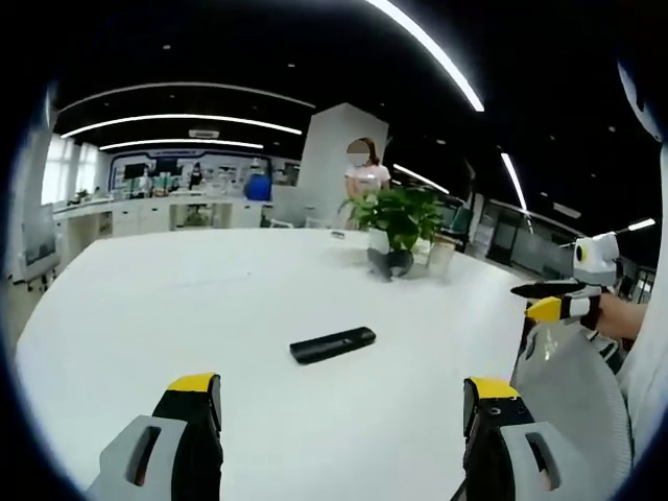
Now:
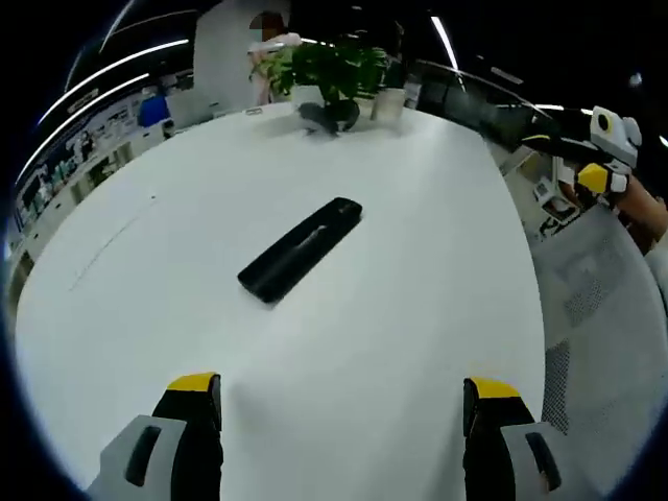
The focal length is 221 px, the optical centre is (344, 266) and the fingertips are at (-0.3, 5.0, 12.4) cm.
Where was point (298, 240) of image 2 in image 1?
[330, 340]
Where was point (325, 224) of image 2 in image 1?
[349, 339]
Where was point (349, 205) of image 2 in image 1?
[369, 333]
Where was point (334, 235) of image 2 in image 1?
[353, 346]
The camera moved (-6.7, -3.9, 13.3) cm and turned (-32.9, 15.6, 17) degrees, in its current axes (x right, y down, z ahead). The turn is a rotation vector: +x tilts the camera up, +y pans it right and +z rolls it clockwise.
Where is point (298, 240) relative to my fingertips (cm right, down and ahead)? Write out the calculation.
Match in image 1: (330, 340)
Lens distortion: too large to triangulate
Estimated depth ≈ 21.1 cm
Right of the camera ≈ -4.5 cm
Down from the camera ≈ -2.6 cm
Offset = (right, down, depth) - fingertips = (-4.5, -2.6, 21.1) - (-0.3, 5.0, 12.4) = (-4.2, -7.6, 8.7) cm
Between the fingers? no
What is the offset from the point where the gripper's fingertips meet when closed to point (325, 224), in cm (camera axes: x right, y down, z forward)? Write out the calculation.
Match in image 1: (349, 339)
Lens distortion: too large to triangulate
Estimated depth ≈ 22.9 cm
Right of the camera = (x - centre x) × depth / focal length = (325 - 344) × 22.9 / 221 = -2.0 cm
Down from the camera = (y - centre y) × depth / focal length = (224 - 266) × 22.9 / 221 = -4.4 cm
Offset = (right, down, depth) - fingertips = (-2.0, -4.4, 22.9) - (-0.3, 5.0, 12.4) = (-1.7, -9.4, 10.5) cm
Between the fingers? no
